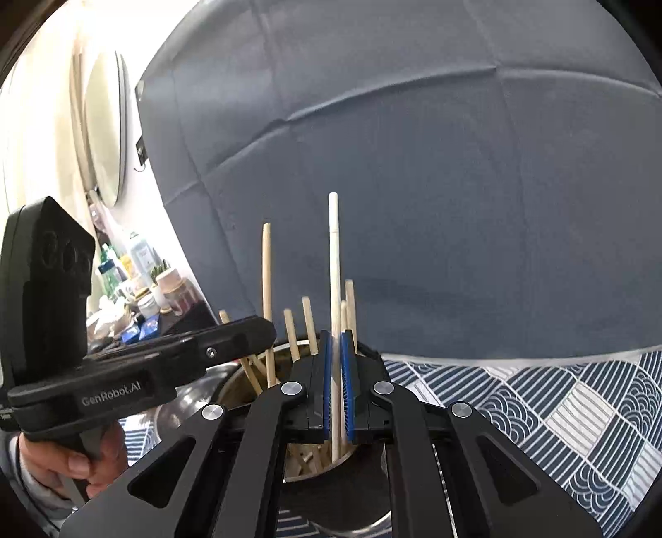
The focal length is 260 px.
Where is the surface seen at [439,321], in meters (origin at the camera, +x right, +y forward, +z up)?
(0.125, 0.271, -0.052)

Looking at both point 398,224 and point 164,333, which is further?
point 164,333

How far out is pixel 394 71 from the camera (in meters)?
0.162

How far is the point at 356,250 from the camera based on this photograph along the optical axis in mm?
276

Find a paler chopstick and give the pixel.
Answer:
(335,256)

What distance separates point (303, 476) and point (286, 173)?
274 mm

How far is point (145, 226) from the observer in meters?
0.550

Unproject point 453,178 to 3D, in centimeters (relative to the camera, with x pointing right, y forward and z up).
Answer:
(10.6, 19.0, 8.4)

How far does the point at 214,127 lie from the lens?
28.0cm

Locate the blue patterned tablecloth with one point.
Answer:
(558, 406)

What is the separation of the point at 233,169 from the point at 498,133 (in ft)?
0.999

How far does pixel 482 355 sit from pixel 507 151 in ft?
0.762

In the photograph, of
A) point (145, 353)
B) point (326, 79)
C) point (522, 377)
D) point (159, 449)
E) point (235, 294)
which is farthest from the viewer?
point (235, 294)

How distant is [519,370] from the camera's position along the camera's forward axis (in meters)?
0.231

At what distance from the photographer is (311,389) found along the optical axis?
3.20 inches

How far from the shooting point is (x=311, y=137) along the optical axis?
0.230 m

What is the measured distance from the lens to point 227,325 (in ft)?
0.403

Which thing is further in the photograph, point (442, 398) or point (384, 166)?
point (442, 398)

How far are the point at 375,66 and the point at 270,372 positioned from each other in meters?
0.258
